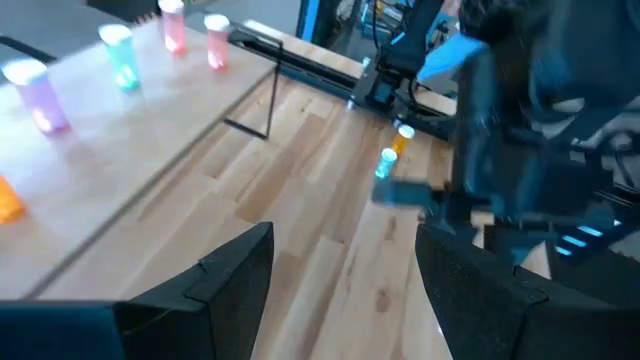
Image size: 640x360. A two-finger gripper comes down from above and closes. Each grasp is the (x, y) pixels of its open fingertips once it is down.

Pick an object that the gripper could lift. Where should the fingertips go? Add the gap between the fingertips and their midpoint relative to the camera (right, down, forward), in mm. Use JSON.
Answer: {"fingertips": [[385, 139], [410, 154]], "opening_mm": 53, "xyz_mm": [140, -67, 596]}

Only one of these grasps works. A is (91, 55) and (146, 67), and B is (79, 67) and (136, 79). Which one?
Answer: A

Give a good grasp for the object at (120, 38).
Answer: [[89, 55], [153, 62]]

